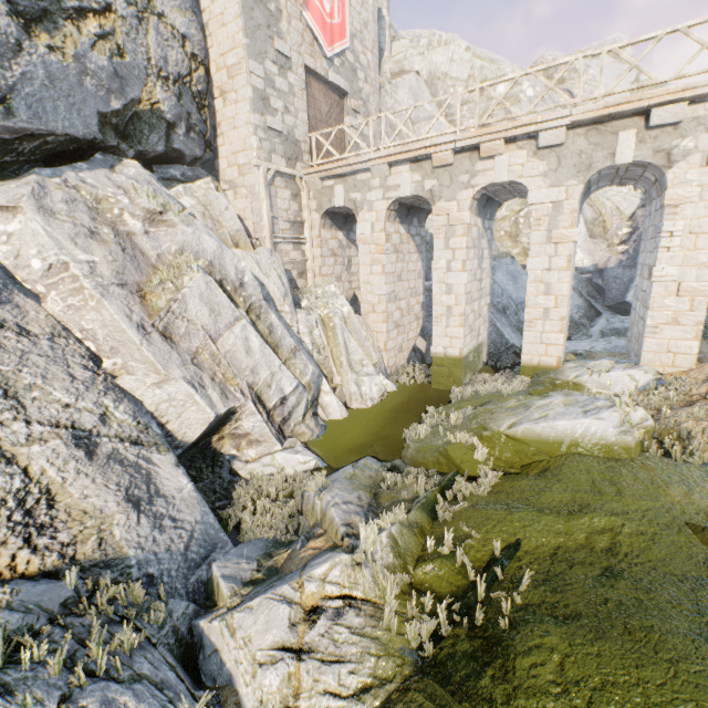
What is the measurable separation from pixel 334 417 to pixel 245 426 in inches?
136

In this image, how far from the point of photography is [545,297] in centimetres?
1068

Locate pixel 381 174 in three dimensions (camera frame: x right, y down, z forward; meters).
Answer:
(0.95, -6.32, 12.44)

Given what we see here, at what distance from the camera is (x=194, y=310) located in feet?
26.3

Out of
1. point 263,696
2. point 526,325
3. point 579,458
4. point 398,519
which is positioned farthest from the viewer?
point 526,325

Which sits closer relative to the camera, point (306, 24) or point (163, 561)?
point (163, 561)

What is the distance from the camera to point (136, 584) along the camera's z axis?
4.70 metres

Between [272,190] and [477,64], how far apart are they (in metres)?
22.6

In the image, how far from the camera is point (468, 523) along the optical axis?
5.47m

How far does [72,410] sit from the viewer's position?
19.7ft

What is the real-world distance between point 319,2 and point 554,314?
14732 mm

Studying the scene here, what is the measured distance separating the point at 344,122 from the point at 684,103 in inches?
497

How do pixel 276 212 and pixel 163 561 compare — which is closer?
pixel 163 561

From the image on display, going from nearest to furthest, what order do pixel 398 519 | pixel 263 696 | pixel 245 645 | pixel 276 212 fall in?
pixel 263 696 < pixel 245 645 < pixel 398 519 < pixel 276 212

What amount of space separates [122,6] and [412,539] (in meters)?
13.9

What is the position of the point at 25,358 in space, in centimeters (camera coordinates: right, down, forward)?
(-551, 8, 595)

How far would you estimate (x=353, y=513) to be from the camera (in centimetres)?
616

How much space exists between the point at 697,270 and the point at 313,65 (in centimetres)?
1484

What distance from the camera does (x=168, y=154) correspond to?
11070 mm

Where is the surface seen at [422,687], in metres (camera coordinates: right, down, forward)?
(0.70, 3.43, 3.64)

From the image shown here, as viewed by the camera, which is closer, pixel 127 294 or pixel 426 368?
pixel 127 294

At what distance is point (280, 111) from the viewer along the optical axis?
1289cm

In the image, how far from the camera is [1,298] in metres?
6.24
